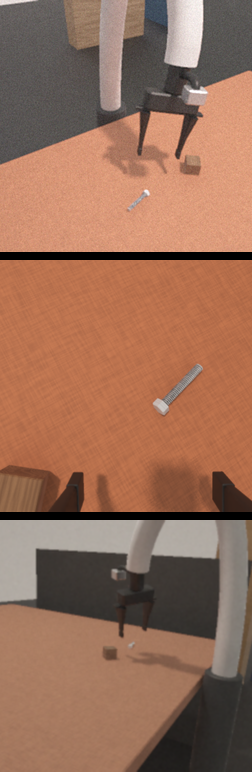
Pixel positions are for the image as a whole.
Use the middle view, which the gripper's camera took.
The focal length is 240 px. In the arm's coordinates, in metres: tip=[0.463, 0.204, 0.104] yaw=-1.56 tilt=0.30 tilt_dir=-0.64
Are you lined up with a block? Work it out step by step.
Block: pixel (18, 490)
Going straight down, the gripper lands at: (128, 466)
Offset right in the picture ~ -0.080 m
Offset up in the picture ~ -0.006 m
Picture right, in the arm's axes = (cos(yaw), sin(yaw)) = (cos(-1.56), sin(-1.56)) = (0.011, -1.000)
Picture up, in the arm's axes = (-sin(yaw), cos(yaw)) = (1.000, 0.011)
Move = offset right * picture right + offset up * picture up = -0.080 * (0.011, -1.000) + (-0.006) * (1.000, 0.011) = (-0.007, 0.080) m
Target = tip + move = (0.463, 0.204) + (-0.007, 0.080) = (0.456, 0.284) m
Length of the move = sqrt((-0.007)**2 + 0.080**2) = 0.080 m
Lined up (within 0.02 m)? 0.080 >= 0.02, so no
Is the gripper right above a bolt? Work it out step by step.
Bolt: pixel (176, 390)
Going straight down, the gripper lands at: (128, 466)
Offset right in the picture ~ 0.043 m
Offset up in the picture ~ 0.065 m
Picture right, in the arm's axes = (cos(yaw), sin(yaw)) = (cos(-1.56), sin(-1.56)) = (0.011, -1.000)
Picture up, in the arm's axes = (-sin(yaw), cos(yaw)) = (1.000, 0.011)
Move = offset right * picture right + offset up * picture up = 0.043 * (0.011, -1.000) + 0.065 * (1.000, 0.011) = (0.065, -0.042) m
Target = tip + move = (0.463, 0.204) + (0.065, -0.042) = (0.528, 0.162) m
Length of the move = sqrt(0.065**2 + (-0.042)**2) = 0.077 m
Lined up (within 0.02 m)? 0.077 >= 0.02, so no
